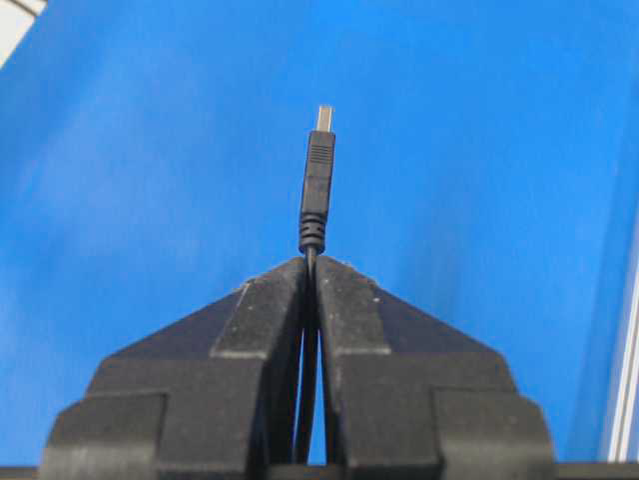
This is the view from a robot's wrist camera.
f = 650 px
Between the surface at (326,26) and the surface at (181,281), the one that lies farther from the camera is the surface at (326,26).
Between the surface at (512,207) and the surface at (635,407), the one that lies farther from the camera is the surface at (512,207).
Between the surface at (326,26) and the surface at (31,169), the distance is five inches.
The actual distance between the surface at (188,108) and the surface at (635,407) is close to eight inches.
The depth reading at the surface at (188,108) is ten inches.
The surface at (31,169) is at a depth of ten inches.
